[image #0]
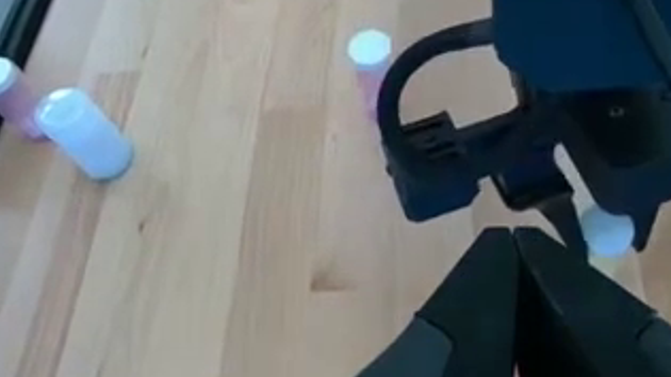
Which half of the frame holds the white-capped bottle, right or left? Left
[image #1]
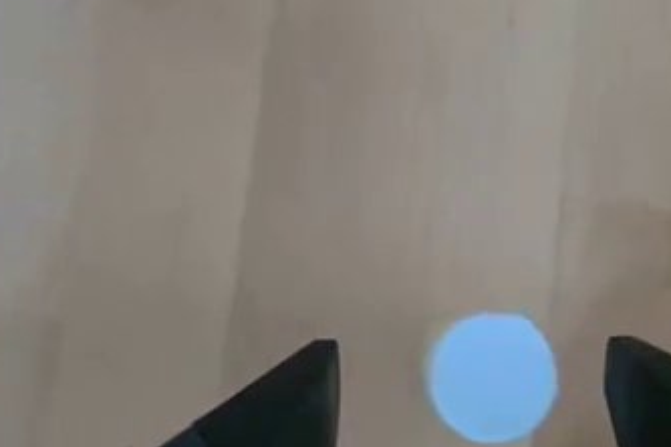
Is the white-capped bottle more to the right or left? Right
